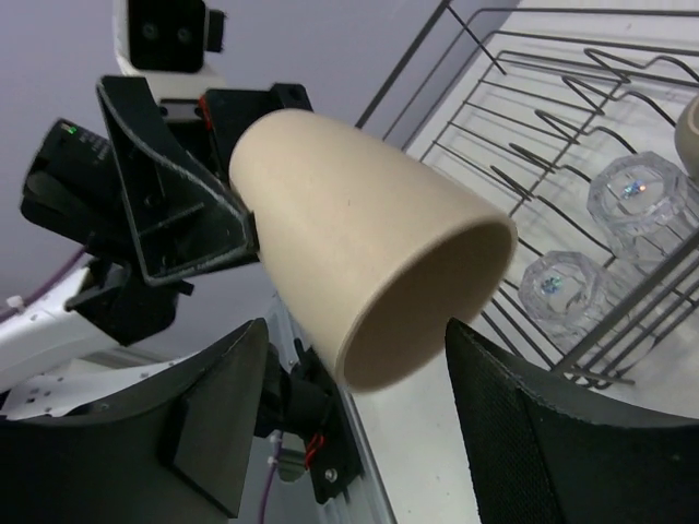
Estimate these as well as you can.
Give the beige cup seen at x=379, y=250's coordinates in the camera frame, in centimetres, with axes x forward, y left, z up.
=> (12.1, -0.6, 0.5)
